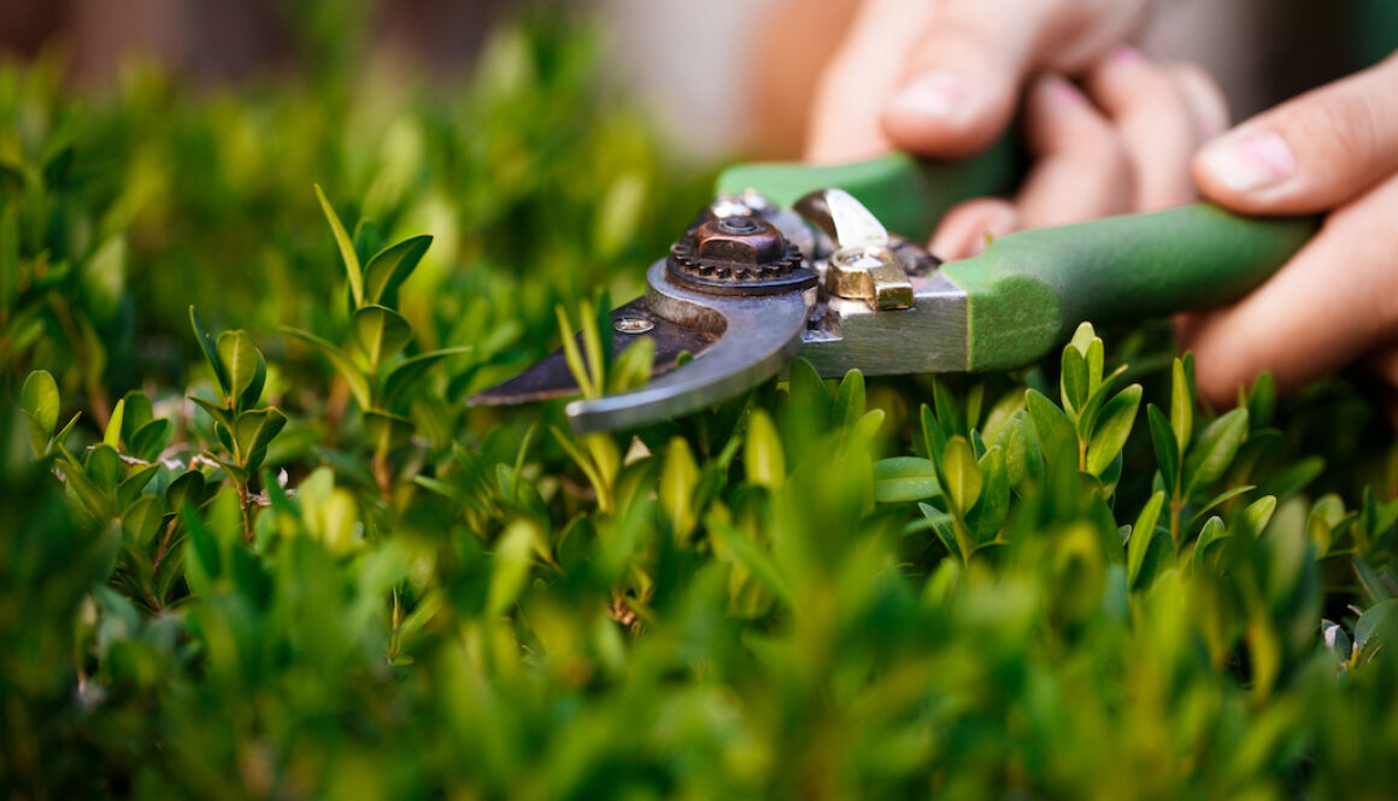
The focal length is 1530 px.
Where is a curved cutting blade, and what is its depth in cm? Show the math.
Position in the image: (717, 365)
Edges: (575, 426), (804, 298)
Span in the image = √((804 - 575)² + (426 - 298)²) = 262 px
Actual span ≈ 4.6 cm
Depth = focal length · actual span / span in the image = 1530 · 4.6 / 262 = 26.9 cm
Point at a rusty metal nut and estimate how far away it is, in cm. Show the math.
Position in the image: (739, 241)
Edges: (693, 237), (785, 243)
Span in the image = √((785 - 693)² + (243 - 237)²) = 92 px
Actual span ≈ 1.8 cm
Depth = focal length · actual span / span in the image = 1530 · 1.8 / 92 = 29.9 cm
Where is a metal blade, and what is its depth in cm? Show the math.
Position in the image: (622, 337)
Edges: (469, 404), (712, 331)
Span in the image = √((712 - 469)² + (404 - 331)²) = 254 px
Actual span ≈ 4.6 cm
Depth = focal length · actual span / span in the image = 1530 · 4.6 / 254 = 27.7 cm
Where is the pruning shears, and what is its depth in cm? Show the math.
Position in the image: (888, 287)
Edges: (475, 399), (1314, 224)
Span in the image = √((1314 - 475)² + (399 - 224)²) = 857 px
Actual span ≈ 17.3 cm
Depth = focal length · actual span / span in the image = 1530 · 17.3 / 857 = 30.9 cm
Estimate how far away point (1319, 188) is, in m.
0.357
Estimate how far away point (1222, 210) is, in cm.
35.7
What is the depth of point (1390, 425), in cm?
36.4
